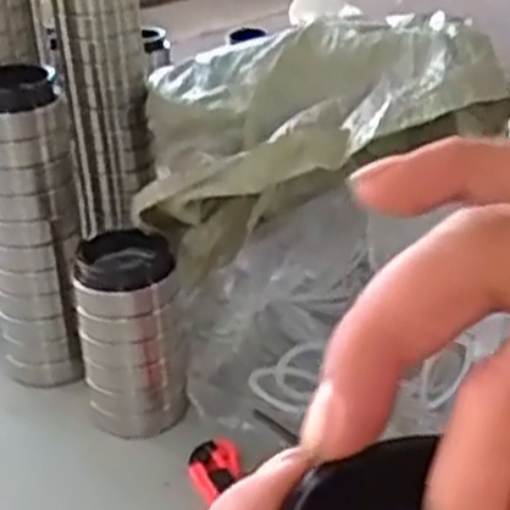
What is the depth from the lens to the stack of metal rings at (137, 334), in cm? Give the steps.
Opposite edges: (118, 229), (144, 437)
Actual span across the view ≈ 14.4 cm
Span in the image = √((144 − 118)² + (437 − 229)²) = 210 px
Focal length ≈ 960 px
Distance from the camera = focal length × actual span / span in the image = 960 × 14.4 / 210 = 65.8 cm
